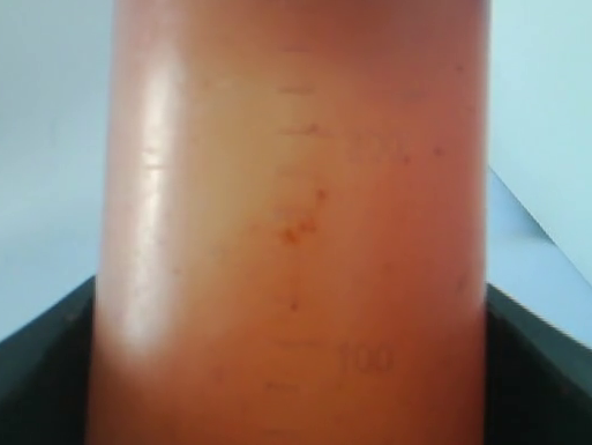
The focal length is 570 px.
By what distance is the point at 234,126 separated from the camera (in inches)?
3.09

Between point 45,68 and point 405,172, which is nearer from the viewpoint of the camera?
point 405,172

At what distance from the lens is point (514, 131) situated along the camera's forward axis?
0.431 metres

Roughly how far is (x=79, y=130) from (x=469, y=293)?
0.383 m

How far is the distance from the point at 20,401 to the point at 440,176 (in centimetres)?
6.6

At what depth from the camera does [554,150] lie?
41.5 cm

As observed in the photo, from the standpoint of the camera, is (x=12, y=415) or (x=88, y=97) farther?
(x=88, y=97)

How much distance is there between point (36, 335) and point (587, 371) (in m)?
0.081

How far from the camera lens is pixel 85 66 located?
409 mm

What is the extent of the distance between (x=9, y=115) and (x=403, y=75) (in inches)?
15.27

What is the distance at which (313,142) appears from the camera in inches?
3.07

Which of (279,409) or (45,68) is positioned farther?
(45,68)

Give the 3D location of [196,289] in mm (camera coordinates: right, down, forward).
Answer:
(-14, 9, 81)

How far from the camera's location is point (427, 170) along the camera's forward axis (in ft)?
0.274

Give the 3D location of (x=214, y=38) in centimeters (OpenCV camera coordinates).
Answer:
(-1.2, -2.6, 7.9)

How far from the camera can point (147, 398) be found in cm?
8.5

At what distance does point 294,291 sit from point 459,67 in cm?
4.2

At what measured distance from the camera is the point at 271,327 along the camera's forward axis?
7.9 centimetres

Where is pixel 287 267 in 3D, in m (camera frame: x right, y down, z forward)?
(-0.001, 0.006, 0.078)

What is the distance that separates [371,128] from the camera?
0.261 feet
